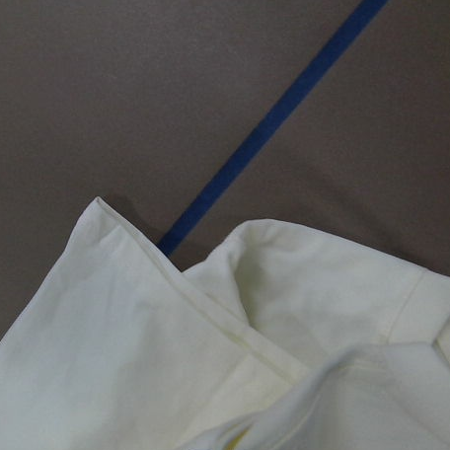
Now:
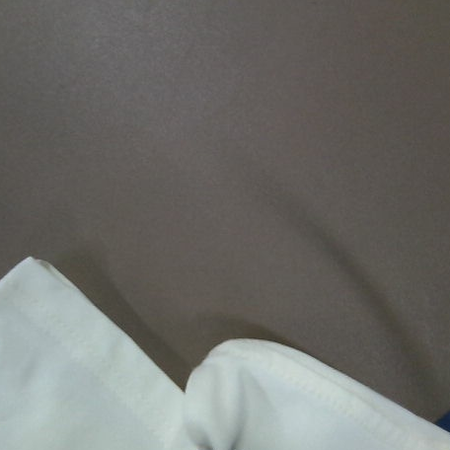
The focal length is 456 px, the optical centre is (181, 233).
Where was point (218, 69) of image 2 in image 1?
out of view
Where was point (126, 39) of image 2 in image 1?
out of view
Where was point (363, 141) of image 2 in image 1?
out of view
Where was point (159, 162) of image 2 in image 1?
out of view
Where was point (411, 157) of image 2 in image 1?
out of view
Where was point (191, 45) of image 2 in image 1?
out of view
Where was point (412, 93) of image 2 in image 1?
out of view
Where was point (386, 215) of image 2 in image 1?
out of view
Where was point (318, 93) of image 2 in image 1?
out of view
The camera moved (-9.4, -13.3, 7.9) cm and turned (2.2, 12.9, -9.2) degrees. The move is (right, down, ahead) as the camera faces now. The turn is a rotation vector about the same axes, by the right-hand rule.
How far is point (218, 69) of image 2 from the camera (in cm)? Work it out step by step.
In image 1: out of view, so can't triangulate
Estimated depth ≈ 18.4 cm
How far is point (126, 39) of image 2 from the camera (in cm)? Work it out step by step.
In image 1: out of view, so can't triangulate
Estimated depth ≈ 18.6 cm
